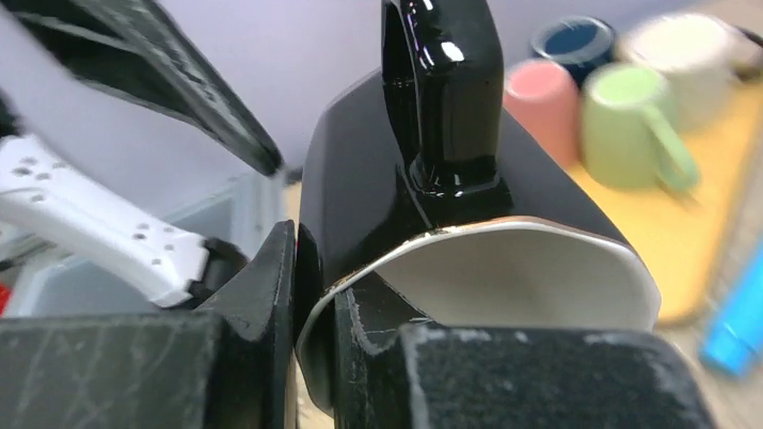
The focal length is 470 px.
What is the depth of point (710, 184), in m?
0.418
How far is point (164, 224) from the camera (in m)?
0.439
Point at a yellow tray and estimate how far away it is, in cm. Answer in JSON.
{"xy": [673, 228], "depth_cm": 40.8}
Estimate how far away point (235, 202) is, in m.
0.735
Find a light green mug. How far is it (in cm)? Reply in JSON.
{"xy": [635, 154], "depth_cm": 41.6}
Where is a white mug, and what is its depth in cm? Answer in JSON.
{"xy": [682, 44], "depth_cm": 42.5}
